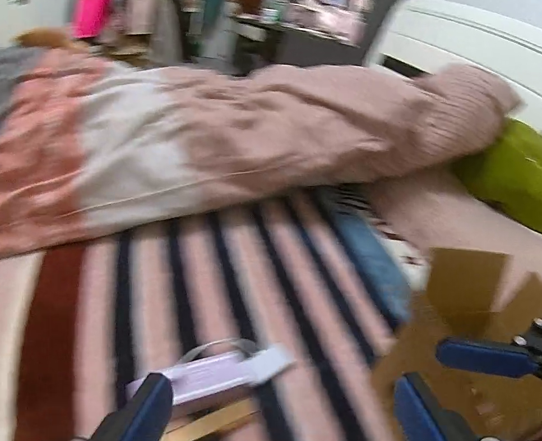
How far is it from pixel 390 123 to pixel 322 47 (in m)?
1.018

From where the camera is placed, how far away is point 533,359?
137 mm

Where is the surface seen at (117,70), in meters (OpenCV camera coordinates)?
(-0.298, -0.307, 0.586)

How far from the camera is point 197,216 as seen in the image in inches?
20.92

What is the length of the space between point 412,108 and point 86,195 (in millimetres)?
500

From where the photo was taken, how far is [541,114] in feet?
2.247

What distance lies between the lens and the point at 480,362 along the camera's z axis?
157 mm

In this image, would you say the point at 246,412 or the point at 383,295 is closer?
the point at 246,412

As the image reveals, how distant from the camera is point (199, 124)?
0.488 m

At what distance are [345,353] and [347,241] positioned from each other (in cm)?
23.1

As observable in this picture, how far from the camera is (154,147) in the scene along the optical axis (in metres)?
0.460

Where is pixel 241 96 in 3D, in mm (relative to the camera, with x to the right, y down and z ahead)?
(-49, -210, 554)

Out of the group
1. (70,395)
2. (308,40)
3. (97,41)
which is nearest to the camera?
(70,395)

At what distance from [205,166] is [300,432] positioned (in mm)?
366

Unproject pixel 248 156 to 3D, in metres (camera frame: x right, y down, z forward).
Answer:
(-0.032, -0.093, 0.494)

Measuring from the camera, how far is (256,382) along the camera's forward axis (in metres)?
0.304

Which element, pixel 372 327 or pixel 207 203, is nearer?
pixel 372 327

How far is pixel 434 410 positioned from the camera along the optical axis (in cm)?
8.0

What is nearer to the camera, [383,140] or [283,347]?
[283,347]

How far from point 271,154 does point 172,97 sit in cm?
19.1

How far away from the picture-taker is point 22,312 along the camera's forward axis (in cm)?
30.5

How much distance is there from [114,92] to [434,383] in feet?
1.837

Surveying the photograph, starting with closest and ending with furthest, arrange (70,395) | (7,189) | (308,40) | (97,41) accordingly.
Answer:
(70,395) < (7,189) < (308,40) < (97,41)
